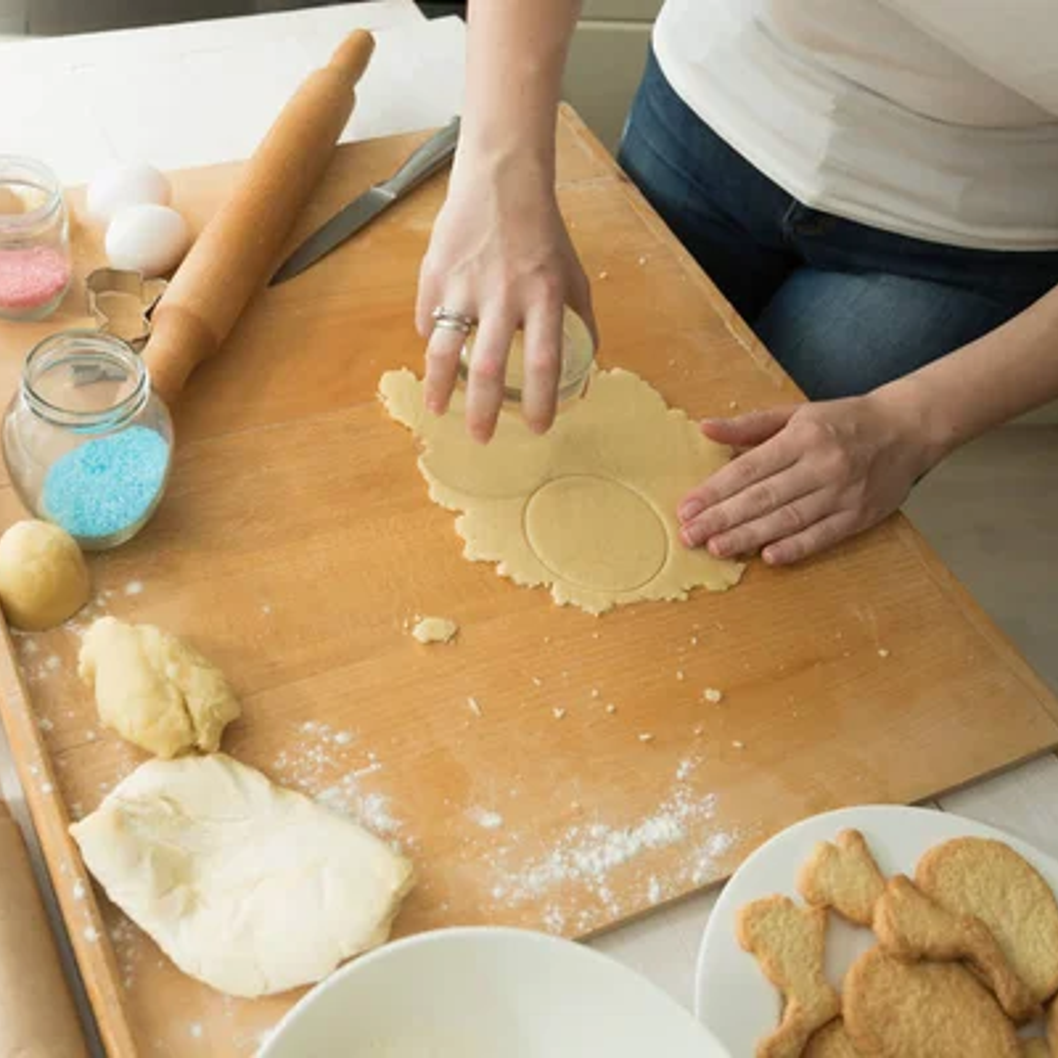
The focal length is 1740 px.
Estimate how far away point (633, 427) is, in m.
1.18
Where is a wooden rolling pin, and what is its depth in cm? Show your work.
Pixel: (252, 223)
Opposite edges: (154, 390), (366, 33)
Apparent size = √((366 - 154)² + (390 - 33)²) = 415 px
Real size ≈ 28.7 cm
Distance from the camera = focal length · real size / apparent size = 1740 · 28.7 / 415 = 120.3 cm
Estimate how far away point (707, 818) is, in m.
0.98
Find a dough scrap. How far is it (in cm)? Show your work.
Pixel: (575, 493)
Opposite edges: (384, 406), (741, 567)
Apparent size = √((741 - 384)² + (567 - 406)²) = 392 px
Real size ≈ 25.6 cm
Distance from the camera = focal length · real size / apparent size = 1740 · 25.6 / 392 = 113.6 cm
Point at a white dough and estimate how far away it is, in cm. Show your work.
Pixel: (242, 874)
Opposite edges: (85, 818), (390, 927)
Apparent size = √((390 - 85)² + (927 - 818)²) = 324 px
Real size ≈ 16.9 cm
Distance from the camera = focal length · real size / apparent size = 1740 · 16.9 / 324 = 90.8 cm
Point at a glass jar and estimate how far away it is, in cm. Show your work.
Pixel: (88, 437)
Opposite edges: (70, 331), (104, 548)
Apparent size = √((104 - 70)² + (548 - 331)²) = 220 px
Real size ≈ 13.1 cm
Distance from the camera = focal length · real size / apparent size = 1740 · 13.1 / 220 = 103.6 cm
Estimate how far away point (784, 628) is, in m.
1.09
